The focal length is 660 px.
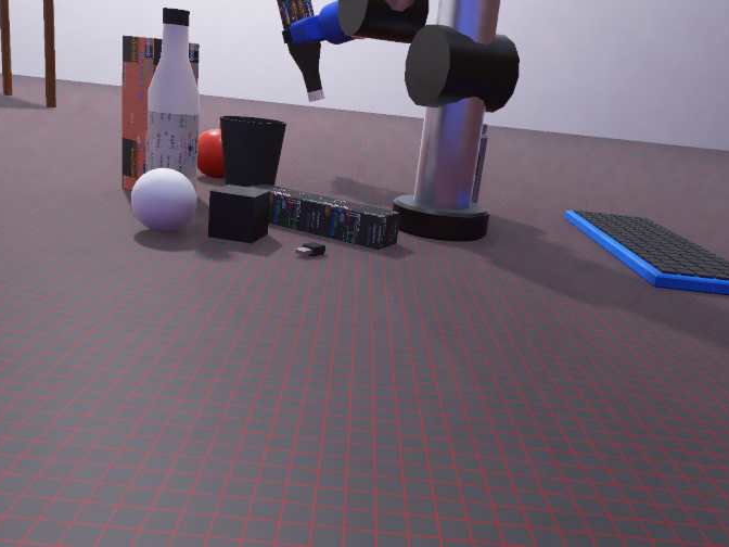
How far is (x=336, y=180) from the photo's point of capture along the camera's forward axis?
1167mm

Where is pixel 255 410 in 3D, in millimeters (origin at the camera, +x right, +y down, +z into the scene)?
(-59, 74, 358)

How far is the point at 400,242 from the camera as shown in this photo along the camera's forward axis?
2.524 ft

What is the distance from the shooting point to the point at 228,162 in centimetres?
87.3

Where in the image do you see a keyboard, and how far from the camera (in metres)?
[668, 256], 0.776 metres

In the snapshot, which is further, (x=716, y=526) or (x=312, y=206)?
(x=312, y=206)

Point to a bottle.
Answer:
[174, 102]

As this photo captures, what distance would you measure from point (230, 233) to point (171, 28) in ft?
0.85

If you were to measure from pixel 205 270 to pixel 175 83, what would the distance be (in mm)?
292

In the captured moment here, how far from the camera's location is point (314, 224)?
2.491 ft

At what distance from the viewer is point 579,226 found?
96.0 centimetres

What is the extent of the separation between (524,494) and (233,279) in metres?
0.34

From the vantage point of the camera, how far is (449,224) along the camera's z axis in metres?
0.79

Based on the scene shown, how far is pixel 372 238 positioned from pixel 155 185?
233 millimetres

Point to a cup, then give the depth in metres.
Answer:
(251, 150), 0.857 metres

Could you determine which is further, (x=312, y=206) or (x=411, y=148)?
(x=411, y=148)

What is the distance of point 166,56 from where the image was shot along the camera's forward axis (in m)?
0.77

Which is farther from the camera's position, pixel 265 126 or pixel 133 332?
pixel 265 126

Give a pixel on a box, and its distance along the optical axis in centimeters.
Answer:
(332, 217), 74.5 centimeters

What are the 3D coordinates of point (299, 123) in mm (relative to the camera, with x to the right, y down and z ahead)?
(-231, -537, 2360)

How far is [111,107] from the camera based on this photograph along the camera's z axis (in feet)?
7.02
